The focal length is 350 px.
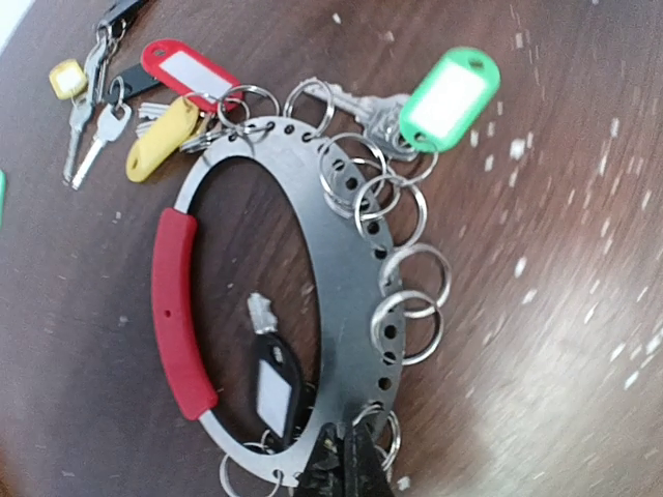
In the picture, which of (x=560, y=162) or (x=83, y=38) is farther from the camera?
(x=83, y=38)

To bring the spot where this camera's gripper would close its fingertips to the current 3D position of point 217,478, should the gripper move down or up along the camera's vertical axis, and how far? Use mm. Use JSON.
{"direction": "down", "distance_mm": 37}

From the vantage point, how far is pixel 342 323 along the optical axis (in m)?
0.11

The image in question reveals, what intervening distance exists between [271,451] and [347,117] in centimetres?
12.3

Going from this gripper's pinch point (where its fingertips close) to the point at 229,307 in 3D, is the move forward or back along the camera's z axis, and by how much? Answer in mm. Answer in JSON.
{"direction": "forward", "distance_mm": 27}

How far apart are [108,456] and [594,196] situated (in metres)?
0.24

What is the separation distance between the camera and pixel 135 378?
12.8 cm

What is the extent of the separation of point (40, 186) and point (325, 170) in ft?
0.62

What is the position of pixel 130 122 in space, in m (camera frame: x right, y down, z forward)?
(-0.105, -0.067, 0.142)

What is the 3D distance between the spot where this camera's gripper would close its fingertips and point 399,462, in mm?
27

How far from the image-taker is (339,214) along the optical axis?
0.354 ft

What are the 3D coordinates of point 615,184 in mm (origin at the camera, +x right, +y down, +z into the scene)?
(97, -26, 95)

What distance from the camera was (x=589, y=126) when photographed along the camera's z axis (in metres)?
0.10

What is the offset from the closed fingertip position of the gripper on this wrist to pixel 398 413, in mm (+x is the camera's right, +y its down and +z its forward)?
(17, -2, 12)

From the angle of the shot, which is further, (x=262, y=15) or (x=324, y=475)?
(x=262, y=15)

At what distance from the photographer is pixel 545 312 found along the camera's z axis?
0.10 meters

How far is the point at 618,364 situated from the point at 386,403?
3.24 inches

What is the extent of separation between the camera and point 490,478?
0.314ft

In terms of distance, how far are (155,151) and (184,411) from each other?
10.5 cm

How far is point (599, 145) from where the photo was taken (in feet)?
0.32

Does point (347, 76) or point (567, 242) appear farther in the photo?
point (347, 76)

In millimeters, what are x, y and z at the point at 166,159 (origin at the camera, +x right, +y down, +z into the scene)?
(-76, -43, 134)

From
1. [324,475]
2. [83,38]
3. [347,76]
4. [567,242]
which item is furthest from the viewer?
[83,38]

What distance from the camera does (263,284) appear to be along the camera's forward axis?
11.9 centimetres

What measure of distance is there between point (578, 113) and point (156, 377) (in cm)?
19.5

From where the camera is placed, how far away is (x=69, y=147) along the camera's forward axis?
0.15 m

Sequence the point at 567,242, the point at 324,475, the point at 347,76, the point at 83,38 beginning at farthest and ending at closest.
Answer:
the point at 83,38 → the point at 347,76 → the point at 567,242 → the point at 324,475
